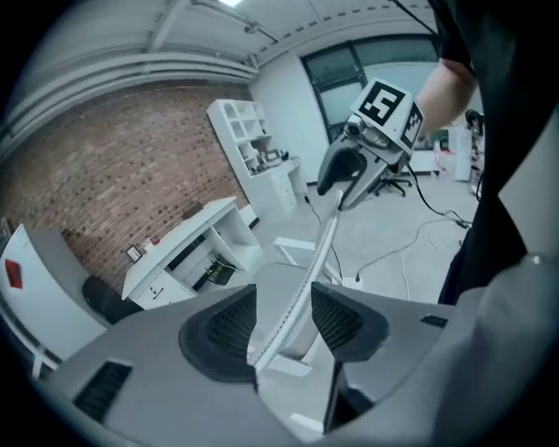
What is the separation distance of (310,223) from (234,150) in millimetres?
1371

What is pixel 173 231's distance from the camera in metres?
1.093

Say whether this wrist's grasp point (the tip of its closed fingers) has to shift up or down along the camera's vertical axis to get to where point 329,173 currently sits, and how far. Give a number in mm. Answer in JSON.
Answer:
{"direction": "up", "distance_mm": 137}

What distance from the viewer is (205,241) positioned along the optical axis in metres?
1.377

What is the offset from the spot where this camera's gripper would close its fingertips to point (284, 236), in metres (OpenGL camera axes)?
(0.034, -0.129, -1.524)

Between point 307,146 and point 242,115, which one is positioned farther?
point 307,146

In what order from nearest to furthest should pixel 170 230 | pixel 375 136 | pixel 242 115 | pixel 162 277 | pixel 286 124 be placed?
pixel 375 136 < pixel 162 277 < pixel 170 230 < pixel 242 115 < pixel 286 124

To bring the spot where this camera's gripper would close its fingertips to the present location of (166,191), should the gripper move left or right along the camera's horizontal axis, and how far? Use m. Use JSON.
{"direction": "left", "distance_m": 1.211}

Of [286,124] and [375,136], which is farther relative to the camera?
[286,124]

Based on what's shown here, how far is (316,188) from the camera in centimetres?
246.8

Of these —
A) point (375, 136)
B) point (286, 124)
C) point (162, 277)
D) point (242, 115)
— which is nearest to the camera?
point (375, 136)

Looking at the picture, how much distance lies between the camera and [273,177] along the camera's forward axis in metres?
1.584

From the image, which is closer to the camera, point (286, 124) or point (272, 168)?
point (272, 168)

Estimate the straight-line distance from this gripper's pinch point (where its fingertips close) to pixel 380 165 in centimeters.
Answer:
18.7

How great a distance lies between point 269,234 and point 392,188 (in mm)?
1918

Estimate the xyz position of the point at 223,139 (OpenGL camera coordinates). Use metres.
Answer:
(-0.768, 1.097, -1.503)

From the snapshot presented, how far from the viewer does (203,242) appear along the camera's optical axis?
1.354 meters

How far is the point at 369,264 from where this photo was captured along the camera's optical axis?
35.63 inches

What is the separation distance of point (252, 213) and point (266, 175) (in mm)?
758

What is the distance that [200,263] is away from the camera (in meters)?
1.352

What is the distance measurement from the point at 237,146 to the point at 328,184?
1.699 meters

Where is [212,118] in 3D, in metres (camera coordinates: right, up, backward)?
(-0.896, 1.359, -1.351)

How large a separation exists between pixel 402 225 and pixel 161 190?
2457 mm

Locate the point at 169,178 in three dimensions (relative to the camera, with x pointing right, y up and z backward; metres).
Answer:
(-1.194, 0.460, -1.121)

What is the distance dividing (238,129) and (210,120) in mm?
414

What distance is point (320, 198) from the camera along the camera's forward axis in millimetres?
2097

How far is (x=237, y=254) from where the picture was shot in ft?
4.995
